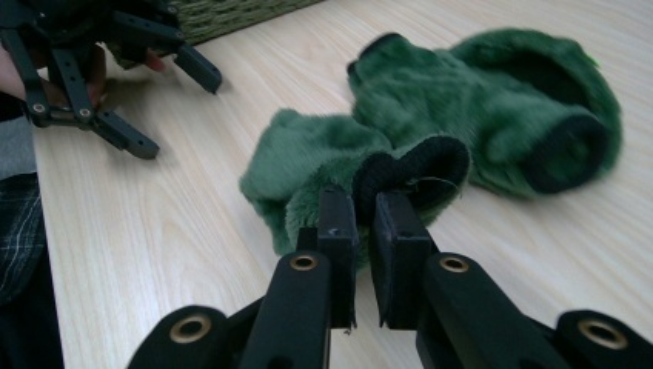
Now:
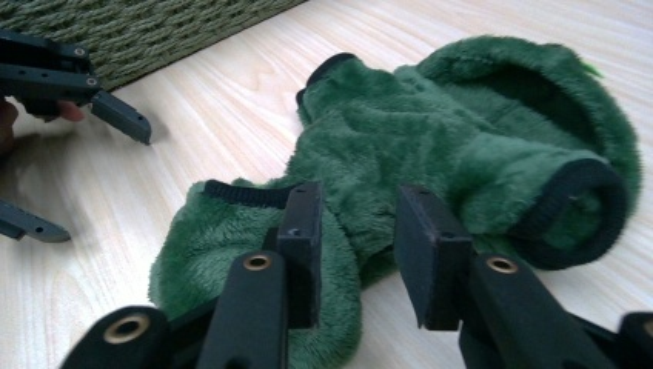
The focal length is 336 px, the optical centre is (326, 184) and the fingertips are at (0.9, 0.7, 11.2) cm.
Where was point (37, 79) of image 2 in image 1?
[142, 27]
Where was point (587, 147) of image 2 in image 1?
[584, 108]
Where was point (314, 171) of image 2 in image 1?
[372, 113]
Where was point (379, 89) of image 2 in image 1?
[422, 62]
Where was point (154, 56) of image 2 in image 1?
[221, 23]
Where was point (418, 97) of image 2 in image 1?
[452, 70]
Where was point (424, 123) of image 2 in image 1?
[461, 83]
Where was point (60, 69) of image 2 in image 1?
[157, 22]
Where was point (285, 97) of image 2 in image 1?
[333, 67]
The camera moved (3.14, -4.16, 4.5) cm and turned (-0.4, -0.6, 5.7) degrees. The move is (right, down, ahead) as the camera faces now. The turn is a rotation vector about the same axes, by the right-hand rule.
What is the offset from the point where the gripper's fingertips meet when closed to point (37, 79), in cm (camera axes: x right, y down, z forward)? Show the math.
Same point in image 1: (142, 27)
Lens distortion: small
Corrected for the turn = (142, 27) rotated by (0.4, 0.6, -5.7) degrees = (131, 44)
Shift in x = 131 - 37 = 94 px
Pixels from centre = 131 - 326 = -195 px
Depth = (focal length × move right - pixels from centre × move ahead) / shift = (336 × 3.14 - (-195) × 4.5) / 94 = (1055.04 - (-877.5)) / 94 = 1932.54 / 94 = 20.6 cm
Right of the camera ≈ -17.9 cm
Down from the camera ≈ -6.5 cm
From the fingertips = (right, down, depth) - fingertips = (-17.9, -6.5, 20.6) - (0.9, 0.7, 11.2) = (-18.8, -7.2, 9.4) cm
Between the fingers? no
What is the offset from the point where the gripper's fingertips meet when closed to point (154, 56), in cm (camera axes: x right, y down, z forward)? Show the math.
Same point in image 1: (221, 23)
Lens distortion: small
Corrected for the turn = (221, 23) rotated by (0.4, 0.6, -5.7) degrees = (209, 32)
Shift in x = 209 - 154 = 55 px
Pixels from centre = 209 - 326 = -117 px
Depth = (focal length × move right - pixels from centre × move ahead) / shift = (336 × 3.14 - (-117) × 4.5) / 55 = (1055.04 - (-526.5)) / 55 = 1581.54 / 55 = 28.8 cm
Right of the camera ≈ -14.8 cm
Down from the camera ≈ -11.2 cm
From the fingertips = (right, down, depth) - fingertips = (-14.8, -11.2, 28.8) - (0.9, 0.7, 11.2) = (-15.7, -11.9, 17.6) cm
Between the fingers? no
